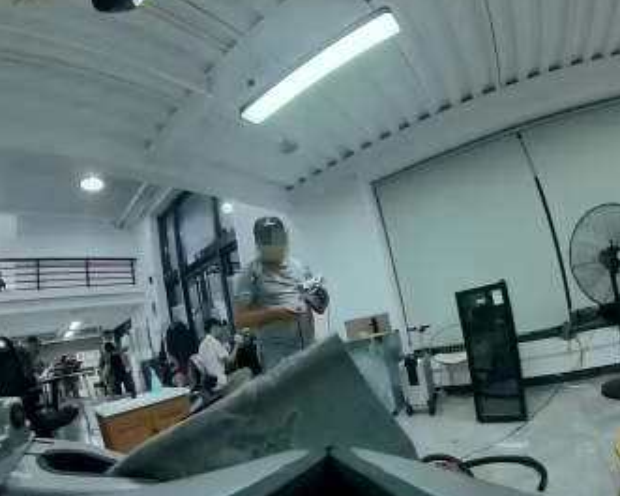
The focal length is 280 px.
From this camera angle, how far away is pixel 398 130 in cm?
318.9

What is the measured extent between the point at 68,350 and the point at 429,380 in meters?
8.08

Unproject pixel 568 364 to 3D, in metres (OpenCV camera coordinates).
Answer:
(2.422, 0.969, 1.868)

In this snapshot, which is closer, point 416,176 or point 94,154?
point 94,154

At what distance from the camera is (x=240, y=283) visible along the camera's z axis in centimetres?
166.3

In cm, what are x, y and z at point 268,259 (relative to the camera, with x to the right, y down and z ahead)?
(-24.7, 6.4, 169.2)

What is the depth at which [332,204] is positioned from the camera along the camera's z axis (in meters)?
3.71

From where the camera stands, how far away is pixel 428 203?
10.479ft

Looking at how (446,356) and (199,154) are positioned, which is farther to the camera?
(199,154)

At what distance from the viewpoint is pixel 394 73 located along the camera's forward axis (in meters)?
2.34

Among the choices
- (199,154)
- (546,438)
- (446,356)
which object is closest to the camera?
(546,438)

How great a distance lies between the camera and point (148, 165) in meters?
2.50

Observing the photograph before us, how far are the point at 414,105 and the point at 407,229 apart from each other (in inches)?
54.45

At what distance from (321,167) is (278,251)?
233.6 centimetres

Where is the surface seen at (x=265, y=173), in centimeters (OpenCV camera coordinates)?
(-56.5, -95.1, 359.5)

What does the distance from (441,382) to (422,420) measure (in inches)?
26.22

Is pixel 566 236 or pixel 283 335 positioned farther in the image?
pixel 566 236

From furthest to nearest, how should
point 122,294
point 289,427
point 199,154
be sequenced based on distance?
point 122,294, point 199,154, point 289,427

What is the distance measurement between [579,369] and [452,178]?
2.41 meters

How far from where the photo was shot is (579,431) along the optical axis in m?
1.08

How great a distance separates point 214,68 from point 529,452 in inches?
131.03

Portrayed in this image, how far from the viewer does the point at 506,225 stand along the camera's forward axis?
263.8cm

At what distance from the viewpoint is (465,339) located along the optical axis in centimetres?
187.9
